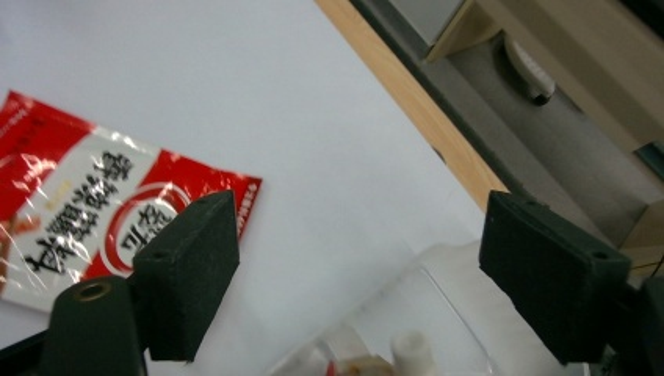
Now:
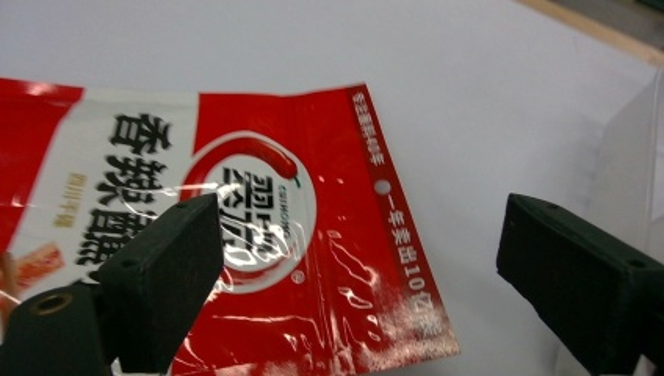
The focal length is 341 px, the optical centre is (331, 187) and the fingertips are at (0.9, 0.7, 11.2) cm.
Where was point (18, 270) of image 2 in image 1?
[17, 225]
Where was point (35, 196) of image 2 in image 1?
[42, 188]
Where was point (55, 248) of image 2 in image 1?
[38, 218]
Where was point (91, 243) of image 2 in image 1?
[57, 221]
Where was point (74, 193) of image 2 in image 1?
[61, 191]
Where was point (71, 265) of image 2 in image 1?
[42, 230]
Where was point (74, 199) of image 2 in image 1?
[59, 195]
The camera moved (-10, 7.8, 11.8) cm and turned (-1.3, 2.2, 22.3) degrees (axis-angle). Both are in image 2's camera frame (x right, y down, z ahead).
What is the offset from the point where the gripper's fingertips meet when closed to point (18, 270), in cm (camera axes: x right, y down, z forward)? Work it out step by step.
Match in image 1: (17, 225)
Lens distortion: small
With the camera's turn undone = (17, 225) rotated by (1.3, -2.2, -22.3) degrees = (32, 341)
Disparity in y = 341 − 270 = 71 px
Pixels from centre = 341 − 187 = 154 px
Depth = (focal length × move down − pixels from centre × move ahead) / disparity = (341 × 7.8 − 154 × 11.8) / 71 = (2659.8 − 1817.2) / 71 = 842.6 / 71 = 11.9 cm
Right of the camera = (x − centre x) × depth / focal length = (18 − 331) × 11.9 / 341 = -10.9 cm
Down from the camera = (y − centre y) × depth / focal length = (270 − 187) × 11.9 / 341 = 2.9 cm
Offset = (right, down, depth) − fingertips = (-10.9, 2.9, 11.9) − (0.9, 0.7, 11.2) = (-11.8, 2.2, 0.7) cm
Is that point where the fingertips would close? no
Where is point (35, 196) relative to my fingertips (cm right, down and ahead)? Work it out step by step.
Match in image 1: (42, 188)
Lens distortion: small
With the camera's turn undone = (42, 188) rotated by (1.3, -2.2, -22.3) degrees = (42, 296)
Disparity in y = 296 − 196 = 100 px
Pixels from centre = 296 − 187 = 109 px
Depth = (focal length × move down − pixels from centre × move ahead) / disparity = (341 × 7.8 − 109 × 11.8) / 100 = (2659.8 − 1286.2) / 100 = 1373.6 / 100 = 13.7 cm
Right of the camera = (x − centre x) × depth / focal length = (35 − 331) × 13.7 / 341 = -11.9 cm
Down from the camera = (y − centre y) × depth / focal length = (196 − 187) × 13.7 / 341 = 0.4 cm
Offset = (right, down, depth) − fingertips = (-11.9, 0.4, 13.7) − (0.9, 0.7, 11.2) = (-12.8, -0.3, 2.5) cm
Is that point where the fingertips would close? no
